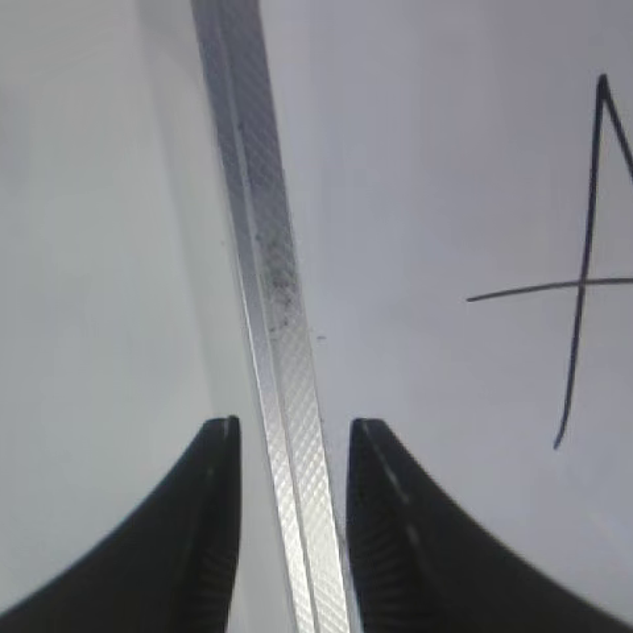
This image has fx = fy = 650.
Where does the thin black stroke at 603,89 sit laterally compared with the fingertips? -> Right: 86 mm
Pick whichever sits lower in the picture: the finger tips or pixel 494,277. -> The finger tips
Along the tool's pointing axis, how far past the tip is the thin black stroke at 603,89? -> 92 mm
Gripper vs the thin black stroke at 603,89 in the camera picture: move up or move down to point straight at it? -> Up
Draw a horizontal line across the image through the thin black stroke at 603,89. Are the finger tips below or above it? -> Below
